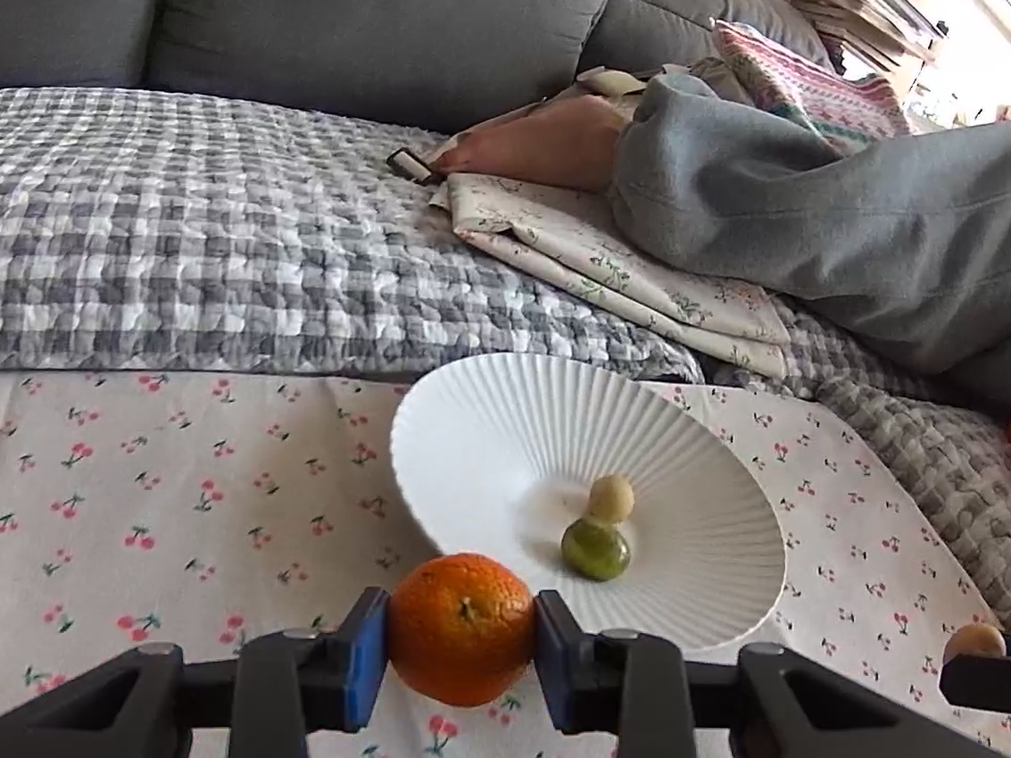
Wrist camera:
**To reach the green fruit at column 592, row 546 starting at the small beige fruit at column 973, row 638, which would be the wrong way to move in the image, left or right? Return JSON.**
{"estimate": "right"}

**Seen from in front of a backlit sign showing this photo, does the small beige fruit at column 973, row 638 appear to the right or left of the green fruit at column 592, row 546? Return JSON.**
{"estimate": "right"}

